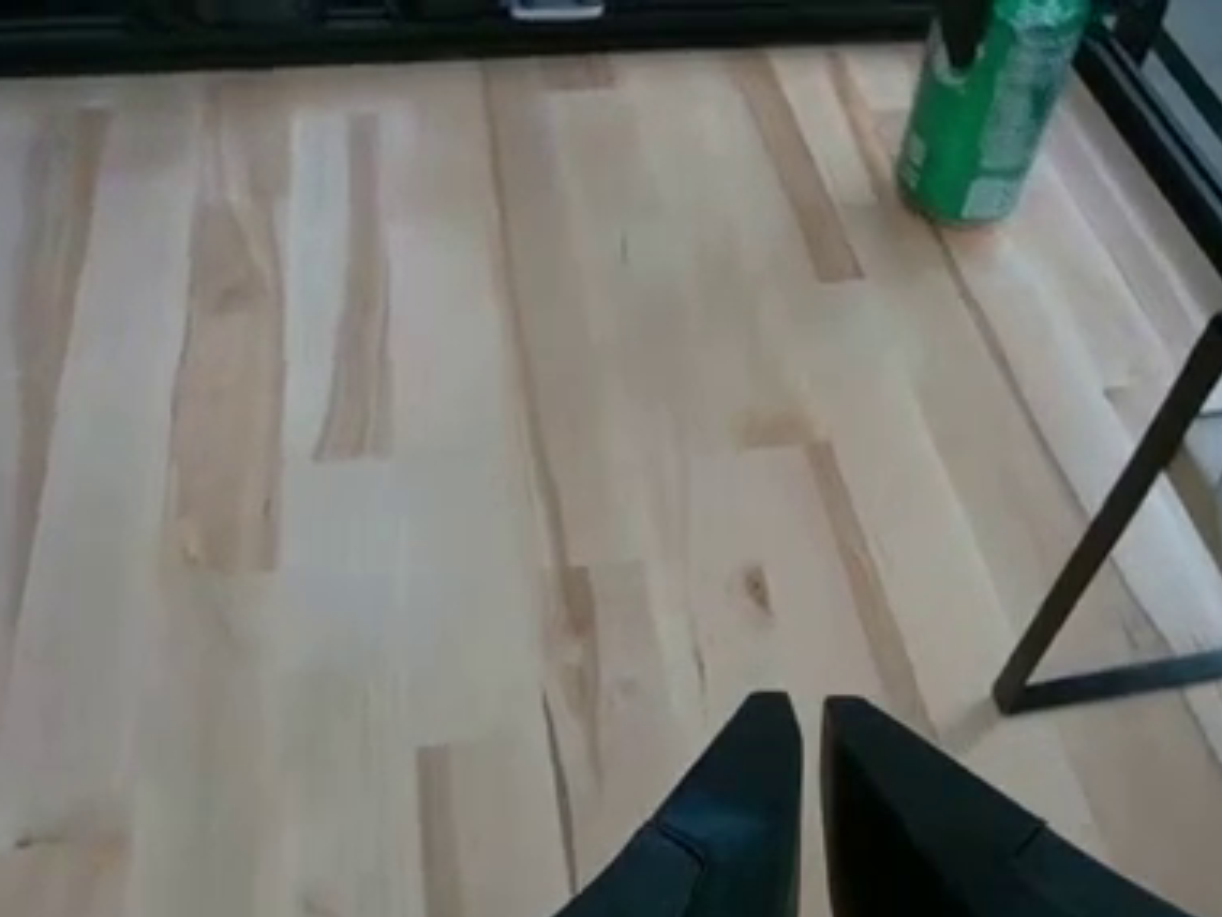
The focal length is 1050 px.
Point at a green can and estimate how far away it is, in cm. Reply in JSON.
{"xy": [982, 127], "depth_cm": 48.0}
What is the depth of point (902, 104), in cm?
59.0
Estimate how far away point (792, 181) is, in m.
0.54
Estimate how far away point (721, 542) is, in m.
0.41
